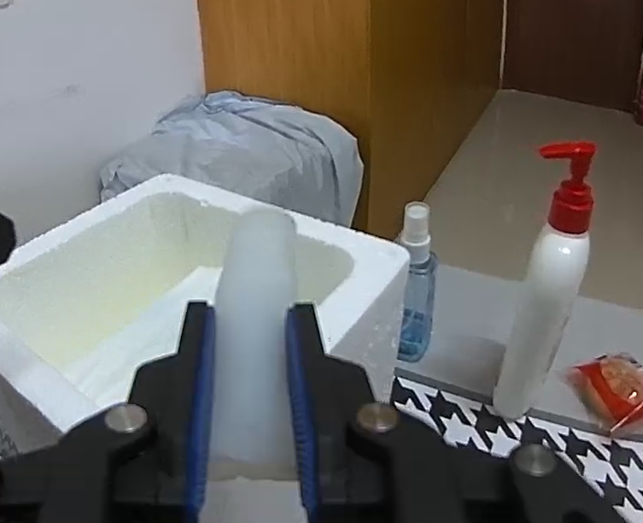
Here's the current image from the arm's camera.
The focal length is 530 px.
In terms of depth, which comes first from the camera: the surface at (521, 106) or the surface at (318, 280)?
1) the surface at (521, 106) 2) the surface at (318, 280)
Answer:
2
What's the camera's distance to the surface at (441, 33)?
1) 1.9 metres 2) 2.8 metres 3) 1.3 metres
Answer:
1
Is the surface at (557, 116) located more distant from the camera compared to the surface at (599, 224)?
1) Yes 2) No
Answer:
1
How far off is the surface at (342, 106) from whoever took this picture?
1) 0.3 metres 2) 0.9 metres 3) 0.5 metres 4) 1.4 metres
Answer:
4
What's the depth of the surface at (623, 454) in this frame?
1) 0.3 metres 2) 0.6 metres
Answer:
1
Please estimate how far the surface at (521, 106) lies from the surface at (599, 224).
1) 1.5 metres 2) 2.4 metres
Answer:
1
